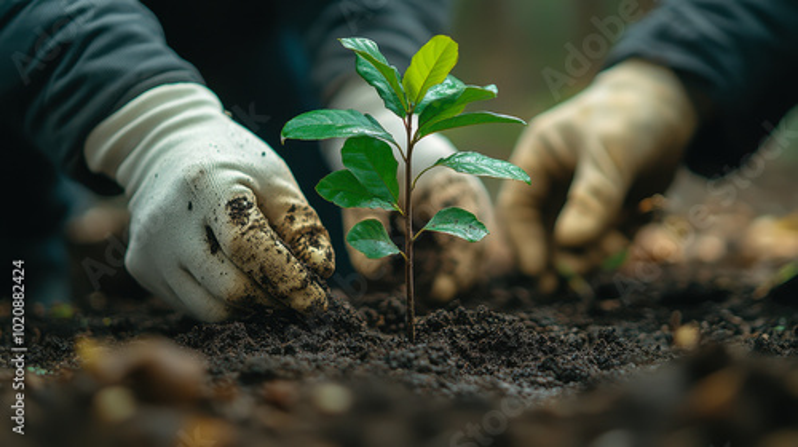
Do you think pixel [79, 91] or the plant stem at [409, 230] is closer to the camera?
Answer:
The plant stem at [409, 230], it seems.
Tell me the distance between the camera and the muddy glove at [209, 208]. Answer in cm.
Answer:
Roughly 42.6 cm.
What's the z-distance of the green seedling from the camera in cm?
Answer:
39.0 cm or so.
